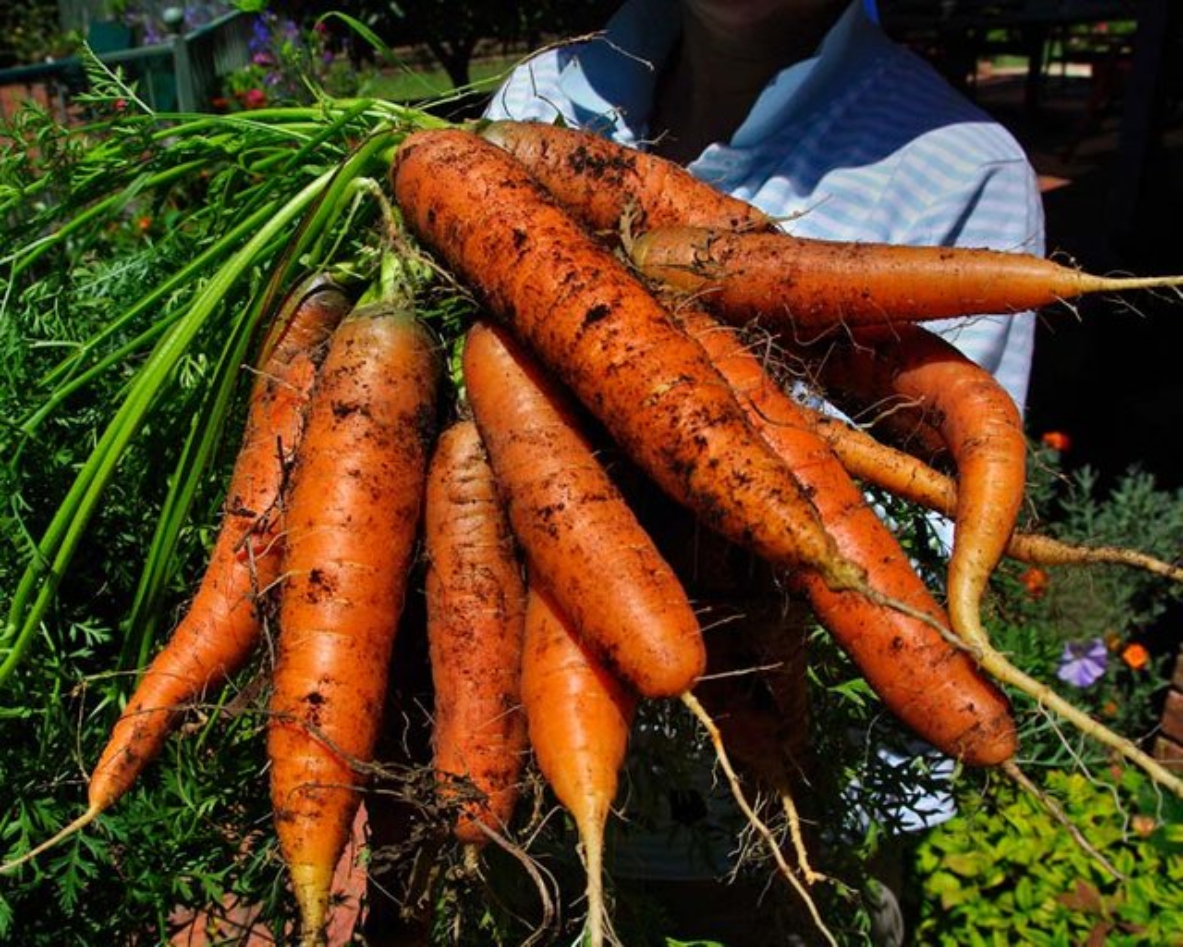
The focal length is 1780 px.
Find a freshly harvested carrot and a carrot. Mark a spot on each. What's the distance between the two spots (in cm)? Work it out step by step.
Freshly harvested carrot: at (856, 278), depth ~ 62.2 cm
Carrot: at (607, 344), depth ~ 59.3 cm
Difference across the image ~ 9.1 cm
Depth difference = 62.2 - 59.3 = 2.9 cm
Distance = sqrt(difference across the image**2 + depth difference**2) = sqrt(9.1**2 + 2.9**2) = 9.6 cm
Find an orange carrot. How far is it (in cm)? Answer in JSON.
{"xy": [346, 585], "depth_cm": 60.9}
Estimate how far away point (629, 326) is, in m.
0.596
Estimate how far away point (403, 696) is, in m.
0.649
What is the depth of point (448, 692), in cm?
60.6
